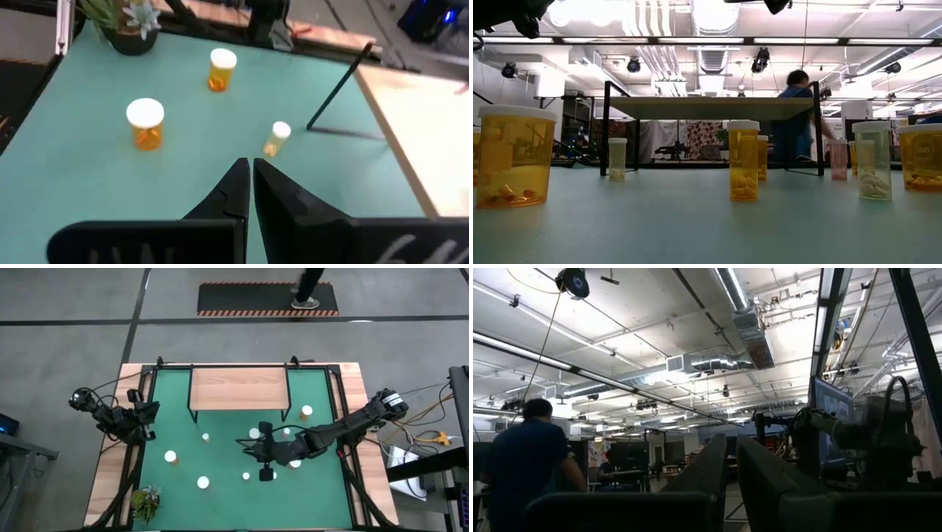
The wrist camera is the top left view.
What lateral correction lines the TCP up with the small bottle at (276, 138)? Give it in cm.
Right by 5.3 cm
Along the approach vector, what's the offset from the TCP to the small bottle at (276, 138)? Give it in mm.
227 mm
